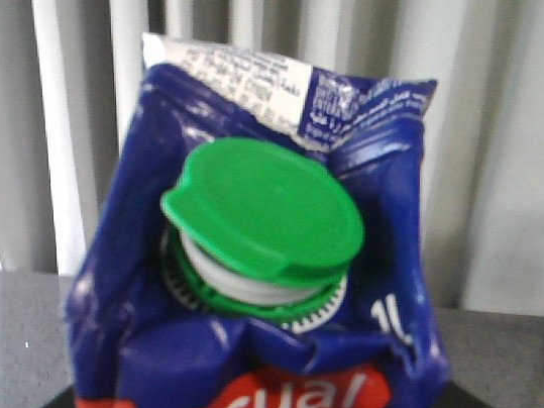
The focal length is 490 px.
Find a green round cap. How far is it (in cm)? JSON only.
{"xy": [260, 206], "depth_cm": 6.9}
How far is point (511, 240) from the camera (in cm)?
59.7
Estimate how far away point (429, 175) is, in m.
0.563
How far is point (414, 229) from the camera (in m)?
0.072
